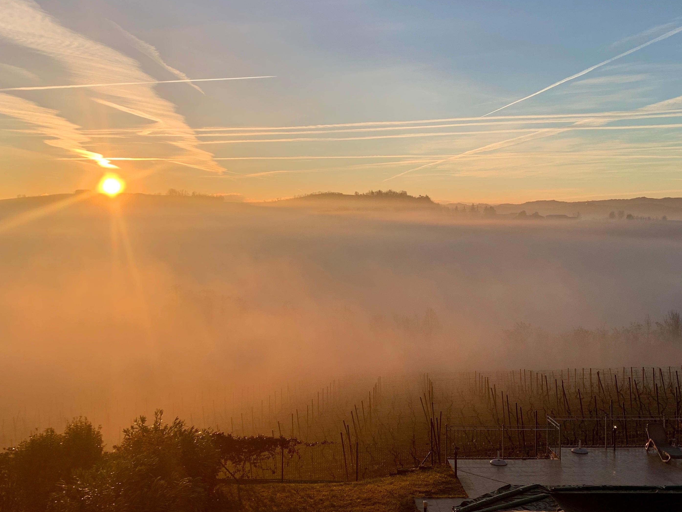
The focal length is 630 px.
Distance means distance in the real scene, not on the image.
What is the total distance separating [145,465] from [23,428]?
54830 millimetres

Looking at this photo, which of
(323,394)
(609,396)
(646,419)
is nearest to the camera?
(646,419)

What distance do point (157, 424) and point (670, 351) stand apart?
2736 inches

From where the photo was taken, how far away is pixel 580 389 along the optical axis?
42.5m

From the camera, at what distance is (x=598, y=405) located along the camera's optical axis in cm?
3409

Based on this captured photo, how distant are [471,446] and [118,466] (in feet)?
53.2

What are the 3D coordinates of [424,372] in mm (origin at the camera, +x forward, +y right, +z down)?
(60344, 8018, 11154)

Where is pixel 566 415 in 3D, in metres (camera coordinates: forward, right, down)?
(31.77, 11.34, 8.03)

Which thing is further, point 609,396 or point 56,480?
point 609,396

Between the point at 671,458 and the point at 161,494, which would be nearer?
the point at 161,494

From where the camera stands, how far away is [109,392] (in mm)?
79748

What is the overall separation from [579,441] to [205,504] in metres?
10.7

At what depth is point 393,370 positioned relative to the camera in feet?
223

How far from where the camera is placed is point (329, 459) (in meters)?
28.1

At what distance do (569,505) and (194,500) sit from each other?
792 cm

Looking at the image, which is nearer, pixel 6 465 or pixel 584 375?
pixel 6 465

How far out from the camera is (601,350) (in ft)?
241

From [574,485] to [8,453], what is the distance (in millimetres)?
14007

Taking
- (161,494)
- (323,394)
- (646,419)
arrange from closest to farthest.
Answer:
(161,494), (646,419), (323,394)

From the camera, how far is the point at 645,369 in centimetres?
5177

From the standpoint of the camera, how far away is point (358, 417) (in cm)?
3836

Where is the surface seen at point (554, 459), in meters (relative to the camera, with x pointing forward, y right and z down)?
(16.58, 5.60, 5.33)

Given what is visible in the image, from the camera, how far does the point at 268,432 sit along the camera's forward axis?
137 ft
